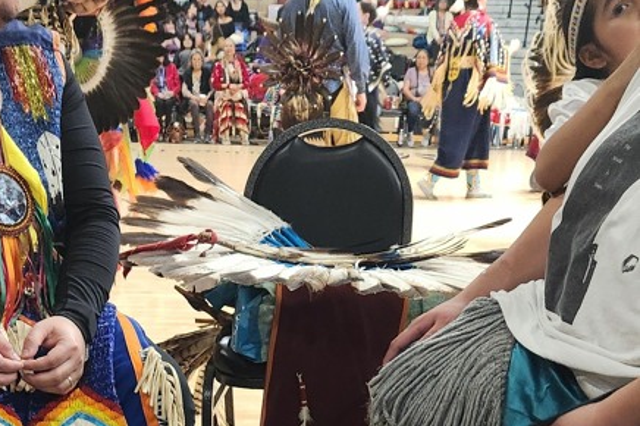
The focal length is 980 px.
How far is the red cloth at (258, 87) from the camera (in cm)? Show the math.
Edge pixels: (260, 72), (257, 102)
True size ~ 34.4 cm
Size in the image = sqrt((260 - 257)**2 + (102 - 72)**2) = 30 px
Depth = focal length * true size / size in the image = 980 * 34.4 / 30 = 1123.7 cm
